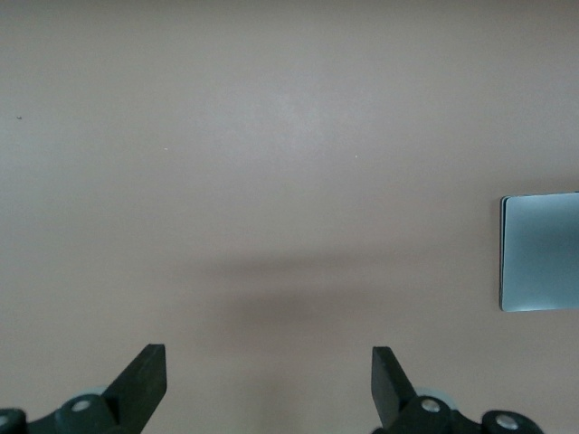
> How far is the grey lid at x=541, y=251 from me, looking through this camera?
It's roughly 24.2 inches from the lens.
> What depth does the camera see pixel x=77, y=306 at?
Roughly 25.4 inches.
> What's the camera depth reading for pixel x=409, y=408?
Estimated at 4.2 inches.
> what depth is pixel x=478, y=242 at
Approximately 24.4 inches.
